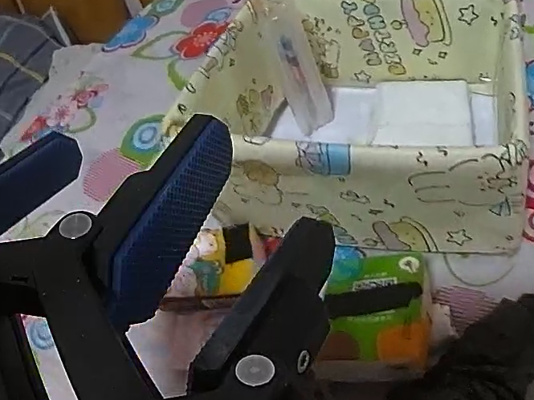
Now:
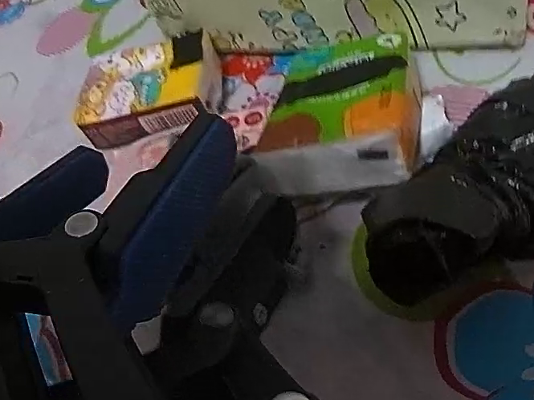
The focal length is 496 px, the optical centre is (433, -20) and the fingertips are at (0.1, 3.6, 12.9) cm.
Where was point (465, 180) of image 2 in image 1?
out of view
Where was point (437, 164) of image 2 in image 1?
[442, 384]
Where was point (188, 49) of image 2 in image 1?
[239, 244]
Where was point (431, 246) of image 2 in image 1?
out of view
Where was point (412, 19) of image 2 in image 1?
[427, 237]
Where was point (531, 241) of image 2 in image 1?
out of view
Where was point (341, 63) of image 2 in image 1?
[371, 283]
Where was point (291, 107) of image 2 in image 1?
[334, 324]
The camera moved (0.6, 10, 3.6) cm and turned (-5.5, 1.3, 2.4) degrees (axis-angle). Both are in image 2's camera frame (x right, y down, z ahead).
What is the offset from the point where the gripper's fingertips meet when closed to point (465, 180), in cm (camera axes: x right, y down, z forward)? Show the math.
Same point in image 1: out of view, so can't triangulate
Estimated depth: about 12.7 cm
Right of the camera: about 0.9 cm
Down from the camera: about 5.4 cm
Offset = (right, down, depth) - fingertips = (0.9, 5.4, 12.7) - (0.1, 3.6, 12.9) = (0.8, 1.8, -0.2) cm
Between the fingers? maybe
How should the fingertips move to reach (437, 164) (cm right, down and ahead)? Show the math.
Same point in image 1: (442, 384)
Lens distortion: too large to triangulate
Estimated depth: about 14.1 cm
Right of the camera: about 0.1 cm
Down from the camera: about 5.5 cm
Offset = (right, down, depth) - fingertips = (0.1, 5.5, 14.1) - (0.1, 3.6, 12.9) = (0.0, 1.9, 1.2) cm
Between the fingers? no
